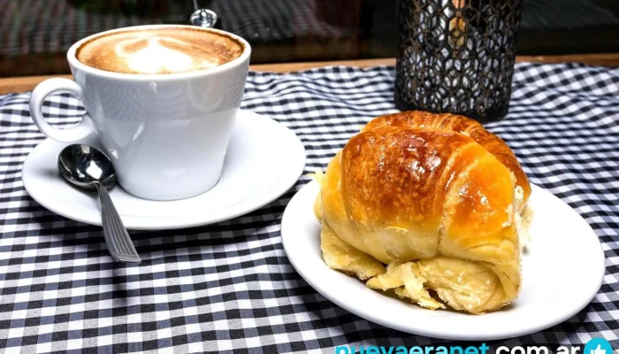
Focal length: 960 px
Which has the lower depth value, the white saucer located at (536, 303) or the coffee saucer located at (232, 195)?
The white saucer is nearer.
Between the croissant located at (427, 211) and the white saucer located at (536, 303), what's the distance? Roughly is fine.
It's about 6 cm.
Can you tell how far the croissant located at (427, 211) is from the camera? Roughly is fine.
About 43 cm.
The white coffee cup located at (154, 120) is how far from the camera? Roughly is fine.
50 cm, roughly.
